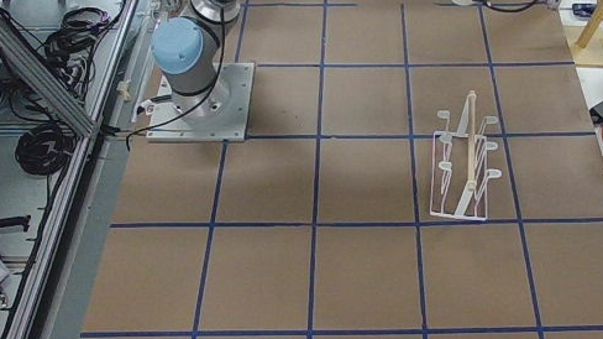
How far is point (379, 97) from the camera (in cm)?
124.6
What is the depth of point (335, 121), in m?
1.202
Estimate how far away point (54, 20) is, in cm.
229.7
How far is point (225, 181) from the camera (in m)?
1.121
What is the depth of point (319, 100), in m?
1.237
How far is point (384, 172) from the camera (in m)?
1.131
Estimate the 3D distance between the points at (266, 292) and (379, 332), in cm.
25.8
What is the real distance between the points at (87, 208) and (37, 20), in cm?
107.6
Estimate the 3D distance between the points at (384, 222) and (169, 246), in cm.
49.4
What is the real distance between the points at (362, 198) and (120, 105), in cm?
166.4
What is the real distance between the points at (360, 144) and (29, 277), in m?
1.387
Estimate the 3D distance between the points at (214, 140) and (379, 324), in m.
0.617
